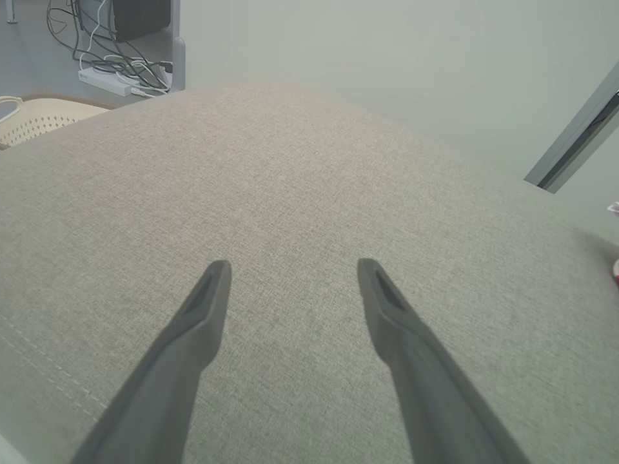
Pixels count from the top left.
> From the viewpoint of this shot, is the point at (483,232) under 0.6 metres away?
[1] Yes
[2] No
[1] Yes
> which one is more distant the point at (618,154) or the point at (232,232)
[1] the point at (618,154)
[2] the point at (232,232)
[1] the point at (618,154)
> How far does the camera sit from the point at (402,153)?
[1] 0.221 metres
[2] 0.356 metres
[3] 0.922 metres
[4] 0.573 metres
[2] 0.356 metres
